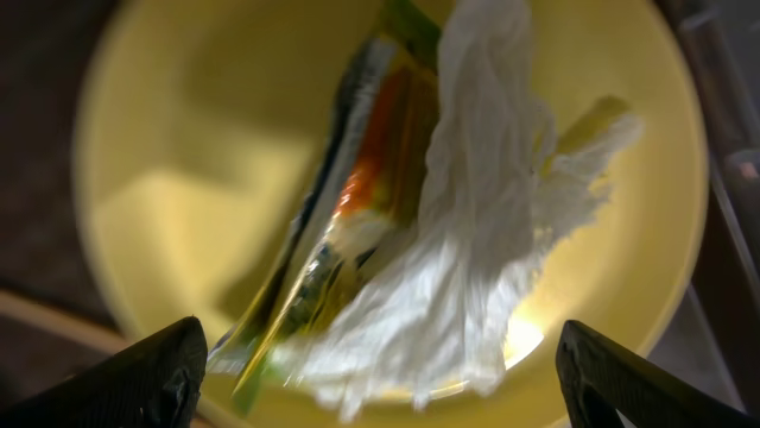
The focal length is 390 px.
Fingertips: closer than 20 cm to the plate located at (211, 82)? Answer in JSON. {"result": true}
